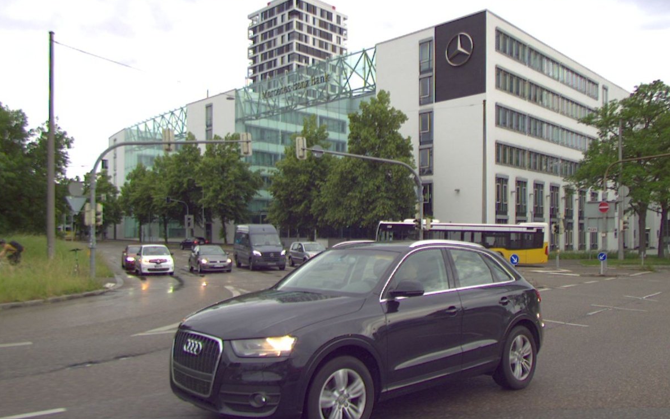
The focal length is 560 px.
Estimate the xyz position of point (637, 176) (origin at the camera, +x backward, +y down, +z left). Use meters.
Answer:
(-45.31, -2.55, -24.42)

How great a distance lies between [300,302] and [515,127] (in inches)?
2152

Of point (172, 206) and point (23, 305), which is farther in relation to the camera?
point (172, 206)

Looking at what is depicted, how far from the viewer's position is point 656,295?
1647 centimetres

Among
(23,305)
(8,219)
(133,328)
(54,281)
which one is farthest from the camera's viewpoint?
(8,219)

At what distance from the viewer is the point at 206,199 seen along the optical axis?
217 ft

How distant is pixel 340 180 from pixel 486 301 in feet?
146

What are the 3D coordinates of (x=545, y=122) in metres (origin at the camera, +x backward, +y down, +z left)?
(-60.44, -8.97, -22.63)

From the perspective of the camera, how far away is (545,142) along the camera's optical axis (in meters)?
60.2

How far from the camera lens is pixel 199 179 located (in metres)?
67.2

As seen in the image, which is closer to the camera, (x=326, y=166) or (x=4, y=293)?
(x=4, y=293)

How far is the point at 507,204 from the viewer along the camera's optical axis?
5416cm

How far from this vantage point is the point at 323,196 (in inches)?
1976

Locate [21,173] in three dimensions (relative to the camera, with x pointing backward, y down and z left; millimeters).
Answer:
(-41840, -2563, 23602)

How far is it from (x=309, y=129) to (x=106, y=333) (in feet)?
160

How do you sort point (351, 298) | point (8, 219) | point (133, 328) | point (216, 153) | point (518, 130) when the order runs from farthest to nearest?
point (216, 153) → point (518, 130) → point (8, 219) → point (133, 328) → point (351, 298)

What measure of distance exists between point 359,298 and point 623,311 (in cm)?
1066

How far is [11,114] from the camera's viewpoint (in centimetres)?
4333

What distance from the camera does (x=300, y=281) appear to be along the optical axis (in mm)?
5912

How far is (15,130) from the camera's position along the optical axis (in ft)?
143

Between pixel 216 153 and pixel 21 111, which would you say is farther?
pixel 216 153

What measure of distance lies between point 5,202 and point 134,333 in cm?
4341

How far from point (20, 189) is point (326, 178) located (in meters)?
26.9
